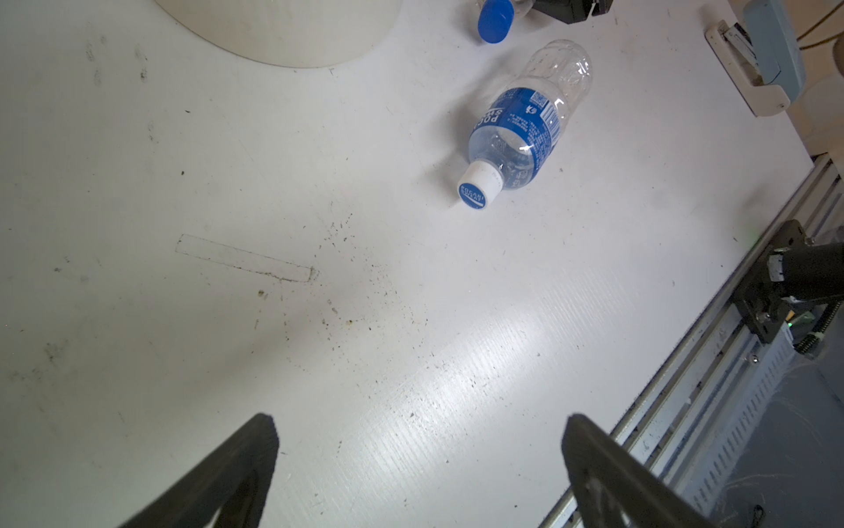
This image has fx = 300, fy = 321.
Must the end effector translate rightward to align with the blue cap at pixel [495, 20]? Yes
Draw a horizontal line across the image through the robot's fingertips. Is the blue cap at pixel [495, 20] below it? No
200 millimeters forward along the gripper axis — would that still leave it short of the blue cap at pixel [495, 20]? Yes
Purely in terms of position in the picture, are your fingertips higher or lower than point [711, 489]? Higher
